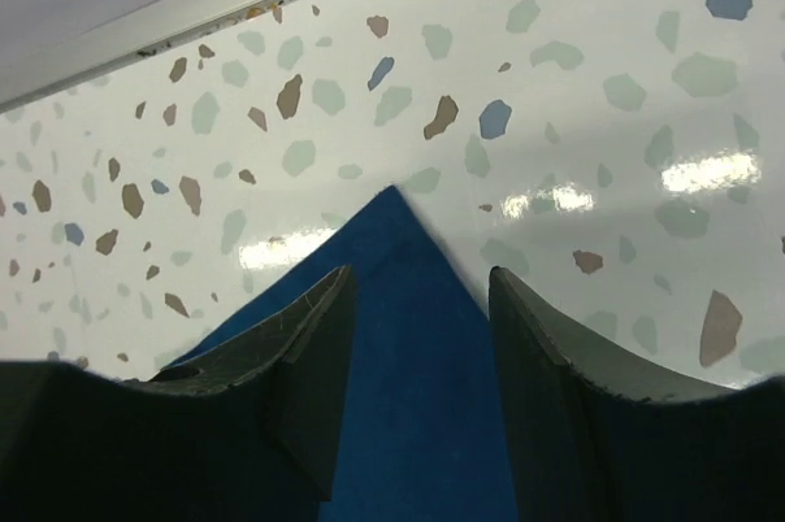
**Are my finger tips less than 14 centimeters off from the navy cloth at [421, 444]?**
Yes.

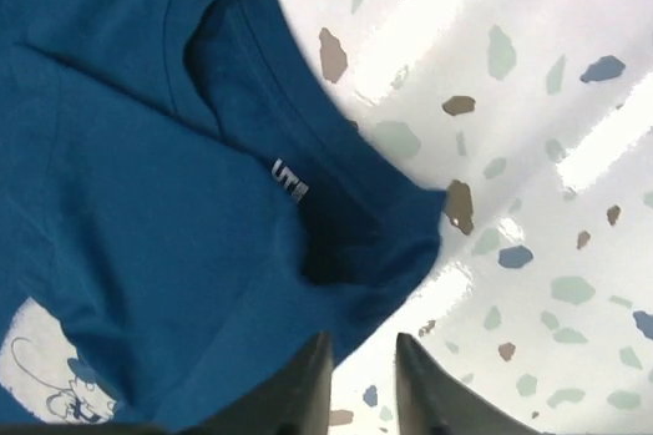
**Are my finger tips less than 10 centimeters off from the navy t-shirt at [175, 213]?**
No.

